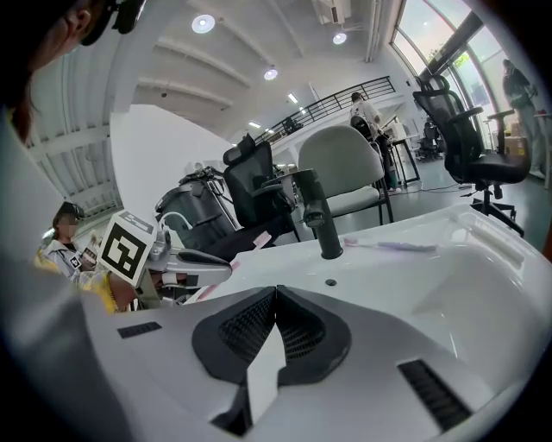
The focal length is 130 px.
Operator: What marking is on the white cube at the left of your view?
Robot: A black-and-white square fiducial marker.
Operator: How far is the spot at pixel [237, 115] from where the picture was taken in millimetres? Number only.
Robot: 4328
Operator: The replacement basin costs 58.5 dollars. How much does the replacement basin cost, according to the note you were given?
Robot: 58.5 dollars.
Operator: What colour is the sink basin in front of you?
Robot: The sink basin is white.
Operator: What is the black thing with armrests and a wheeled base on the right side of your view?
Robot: An office chair.
